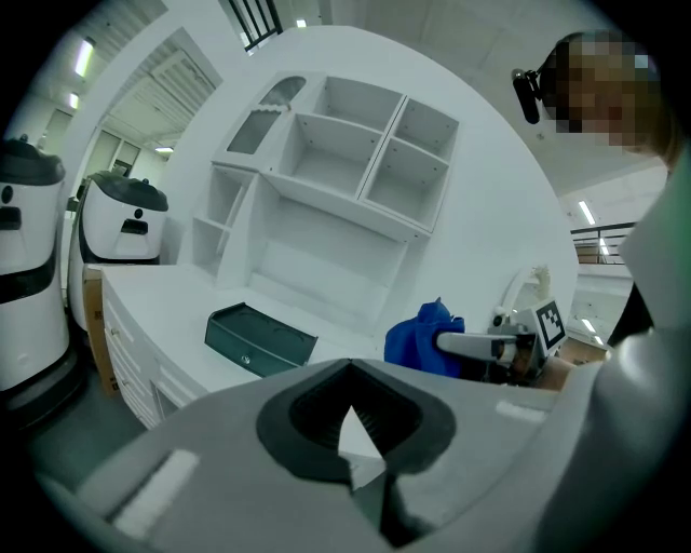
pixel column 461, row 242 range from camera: 72.1 cm
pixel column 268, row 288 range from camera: 78.0 cm
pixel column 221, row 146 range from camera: 50.6 cm
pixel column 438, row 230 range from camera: 52.3 cm
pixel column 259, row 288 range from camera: 78.1 cm
